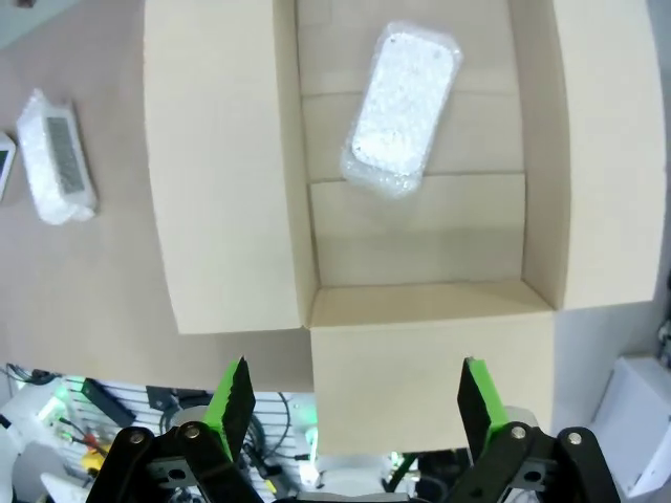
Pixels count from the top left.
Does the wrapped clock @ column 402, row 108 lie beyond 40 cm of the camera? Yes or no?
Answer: No
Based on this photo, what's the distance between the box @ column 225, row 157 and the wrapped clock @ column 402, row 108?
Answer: Around 17 cm
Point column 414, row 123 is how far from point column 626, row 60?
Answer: Around 23 cm
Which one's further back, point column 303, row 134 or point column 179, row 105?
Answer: Point column 303, row 134
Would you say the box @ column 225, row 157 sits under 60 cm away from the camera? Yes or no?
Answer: Yes
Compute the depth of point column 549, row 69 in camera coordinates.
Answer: Around 29 cm
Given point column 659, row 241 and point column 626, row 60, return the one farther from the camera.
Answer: Point column 659, row 241
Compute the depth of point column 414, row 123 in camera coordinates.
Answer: Around 34 cm
